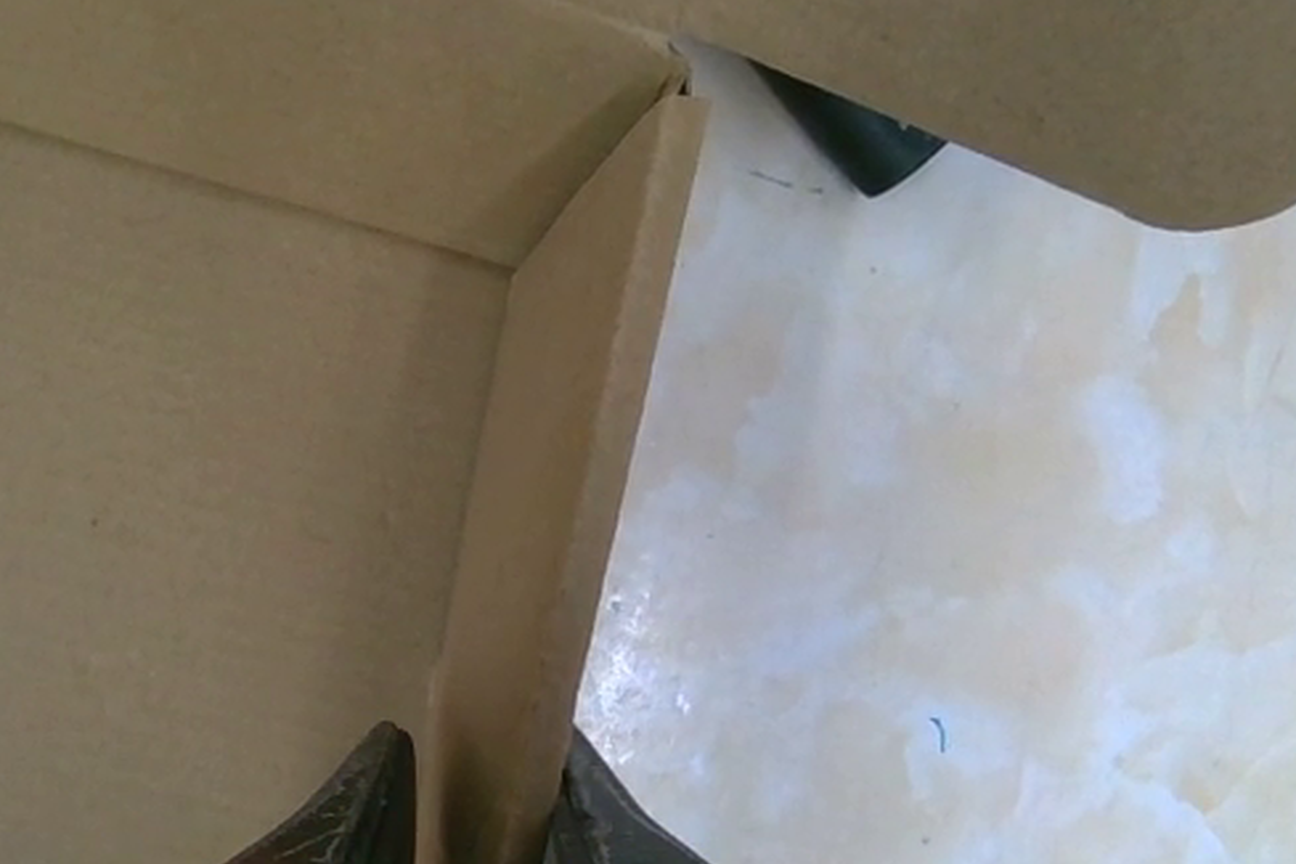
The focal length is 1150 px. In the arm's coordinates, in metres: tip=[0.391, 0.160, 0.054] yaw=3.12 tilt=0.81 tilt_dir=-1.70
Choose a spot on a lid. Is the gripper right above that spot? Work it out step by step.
Lid: pixel (1170, 72)
Where the gripper would land: (474, 743)
Offset right in the image: about 0.056 m
Offset up in the image: about 0.069 m
Image right, in the arm's axes = (cos(yaw), sin(yaw)) = (cos(3.12), sin(3.12)) = (-1.000, 0.022)
Image up, in the arm's axes = (-sin(yaw), cos(yaw)) = (-0.022, -1.000)
Move = offset right * image right + offset up * image up = 0.056 * (-1.000, 0.022) + 0.069 * (-0.022, -1.000) = (-0.058, -0.068) m
Goal = tip + move = (0.391, 0.160) + (-0.058, -0.068) = (0.333, 0.092) m
Length of the move = sqrt((-0.058)^2 + (-0.068)^2) = 0.089 m
Lined up (within 0.02 m)? 0.089 >= 0.02, so no
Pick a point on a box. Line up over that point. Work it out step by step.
Box: pixel (22, 306)
Where the gripper would land: (474, 743)
Offset right in the image: about -0.062 m
Offset up in the image: about 0.059 m
Image right, in the arm's axes = (cos(yaw), sin(yaw)) = (cos(3.12), sin(3.12)) = (-1.000, 0.022)
Image up, in the arm's axes = (-sin(yaw), cos(yaw)) = (-0.022, -1.000)
Move = offset right * image right + offset up * image up = -0.062 * (-1.000, 0.022) + 0.059 * (-0.022, -1.000) = (0.061, -0.060) m
Goal = tip + move = (0.391, 0.160) + (0.061, -0.060) = (0.452, 0.100) m
Length of the move = sqrt(0.061^2 + (-0.060)^2) = 0.086 m
Already lined up (within 0.02 m)? 0.086 >= 0.02, so no
